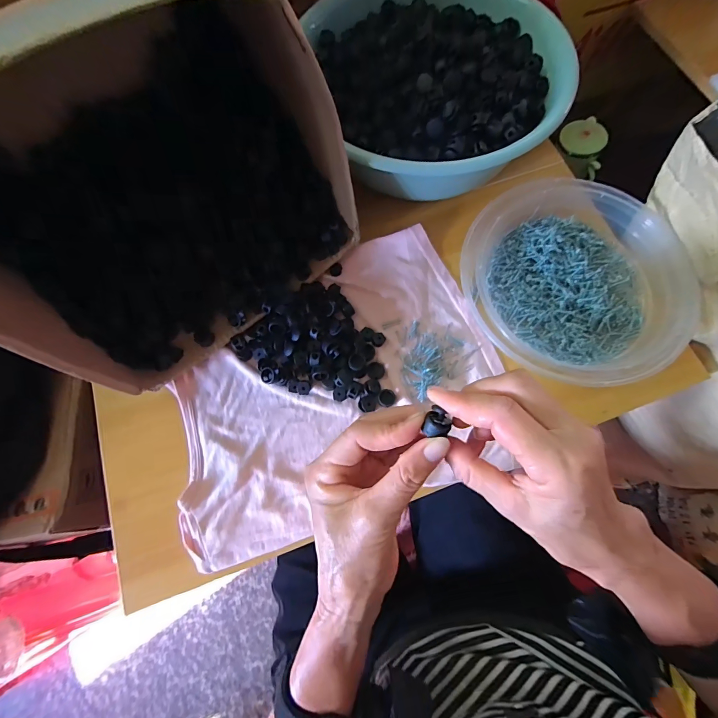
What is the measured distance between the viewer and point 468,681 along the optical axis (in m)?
0.29

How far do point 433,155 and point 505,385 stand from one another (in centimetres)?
24.7

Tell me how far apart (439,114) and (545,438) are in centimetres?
30.5

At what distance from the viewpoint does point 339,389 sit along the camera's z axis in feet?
1.17

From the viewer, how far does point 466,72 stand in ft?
1.08

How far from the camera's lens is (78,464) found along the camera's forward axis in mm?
433

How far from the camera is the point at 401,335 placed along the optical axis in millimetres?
376

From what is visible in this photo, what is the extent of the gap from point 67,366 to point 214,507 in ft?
0.55

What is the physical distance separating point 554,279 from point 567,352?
7.7cm

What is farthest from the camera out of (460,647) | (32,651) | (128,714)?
(128,714)

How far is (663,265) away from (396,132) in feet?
1.01

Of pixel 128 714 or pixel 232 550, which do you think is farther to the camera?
pixel 128 714

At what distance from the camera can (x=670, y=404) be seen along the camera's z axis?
1.309 feet

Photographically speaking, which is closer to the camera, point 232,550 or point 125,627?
point 232,550

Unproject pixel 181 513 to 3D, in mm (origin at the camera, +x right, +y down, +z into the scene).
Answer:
(-159, 139, 339)

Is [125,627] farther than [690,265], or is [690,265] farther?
[125,627]

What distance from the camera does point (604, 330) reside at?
353 mm

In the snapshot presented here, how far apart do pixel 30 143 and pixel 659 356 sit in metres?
0.56

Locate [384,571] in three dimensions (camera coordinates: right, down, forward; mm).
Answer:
(16, 126, 218)

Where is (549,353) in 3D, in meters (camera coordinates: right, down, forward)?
(0.192, -0.006, 0.349)

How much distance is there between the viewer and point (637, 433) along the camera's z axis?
47.2 centimetres

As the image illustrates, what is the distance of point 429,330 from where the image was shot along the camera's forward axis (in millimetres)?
374

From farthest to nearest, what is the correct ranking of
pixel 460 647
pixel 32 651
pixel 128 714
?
pixel 128 714
pixel 32 651
pixel 460 647
